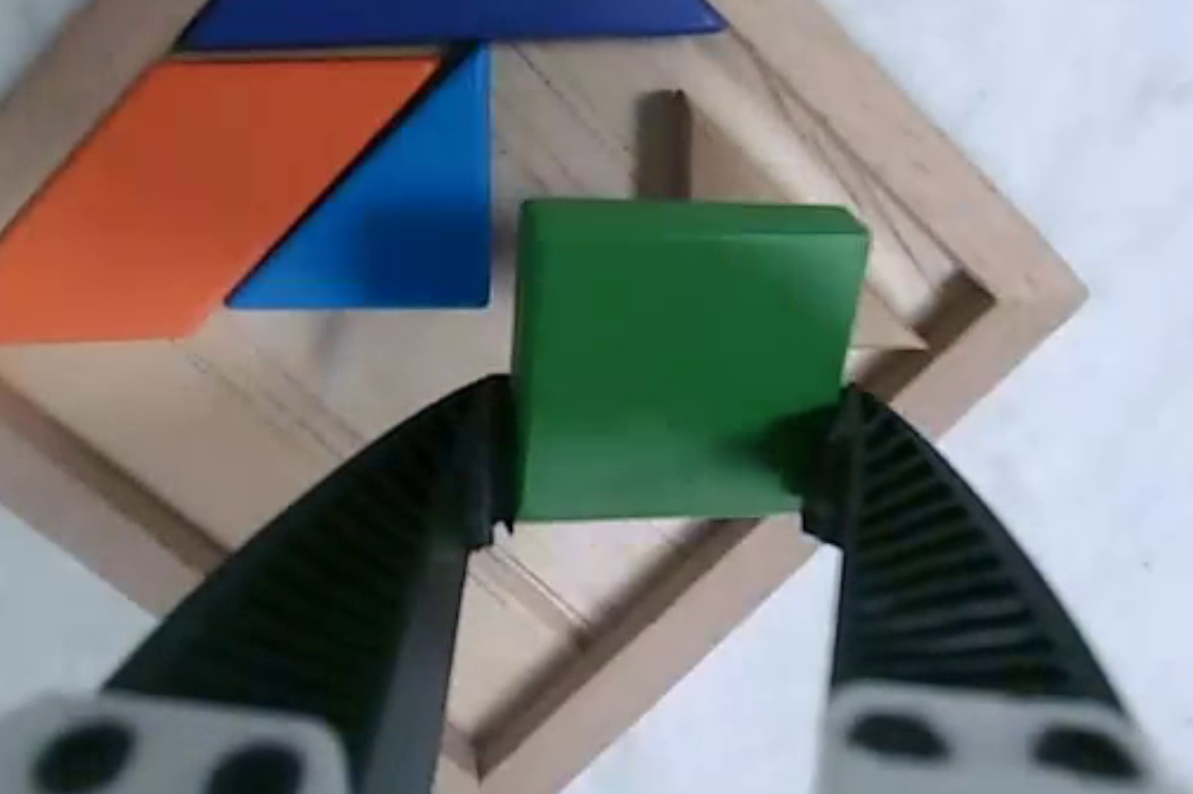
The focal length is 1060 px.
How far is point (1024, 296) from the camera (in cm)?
15.5
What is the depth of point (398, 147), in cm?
13.7
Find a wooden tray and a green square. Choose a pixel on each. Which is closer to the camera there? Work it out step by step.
Wooden tray: at (969, 277), depth ≈ 15.4 cm
Green square: at (686, 348), depth ≈ 11.8 cm
Compare the depths: 11.8 < 15.4
Closer to the camera: green square
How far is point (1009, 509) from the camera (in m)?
0.17
